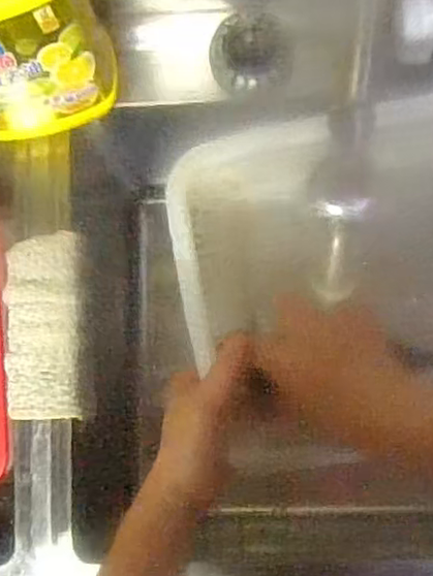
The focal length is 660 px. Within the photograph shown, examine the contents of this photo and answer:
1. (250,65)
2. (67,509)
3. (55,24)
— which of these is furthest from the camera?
(250,65)

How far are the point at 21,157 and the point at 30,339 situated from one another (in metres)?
0.160

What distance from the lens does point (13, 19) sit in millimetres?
461

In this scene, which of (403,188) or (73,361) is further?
(73,361)

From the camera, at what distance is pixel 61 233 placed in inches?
22.59

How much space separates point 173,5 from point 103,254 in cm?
22.4

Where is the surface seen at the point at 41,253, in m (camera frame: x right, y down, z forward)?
(-0.145, -0.026, 0.570)

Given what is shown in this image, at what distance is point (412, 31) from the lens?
20.09 inches

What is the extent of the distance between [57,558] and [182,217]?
29.3 cm

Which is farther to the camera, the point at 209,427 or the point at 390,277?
the point at 390,277

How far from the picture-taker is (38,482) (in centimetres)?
52.9

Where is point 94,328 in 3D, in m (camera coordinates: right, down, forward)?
(-0.104, 0.037, 0.573)

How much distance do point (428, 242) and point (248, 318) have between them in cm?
15.7

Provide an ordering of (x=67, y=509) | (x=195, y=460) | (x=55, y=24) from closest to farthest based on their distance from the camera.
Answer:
(x=195, y=460) → (x=55, y=24) → (x=67, y=509)

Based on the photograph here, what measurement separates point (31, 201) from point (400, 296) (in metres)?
0.324

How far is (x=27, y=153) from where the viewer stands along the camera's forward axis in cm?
59.4

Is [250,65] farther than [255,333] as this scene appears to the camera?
Yes

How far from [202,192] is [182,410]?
0.144 meters

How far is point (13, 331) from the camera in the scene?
0.552 m

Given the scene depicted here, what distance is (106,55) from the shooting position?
0.574 metres

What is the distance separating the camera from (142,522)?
0.397m

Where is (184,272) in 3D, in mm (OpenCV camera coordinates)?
(-20, -9, 434)

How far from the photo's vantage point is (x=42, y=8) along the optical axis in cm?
46.2
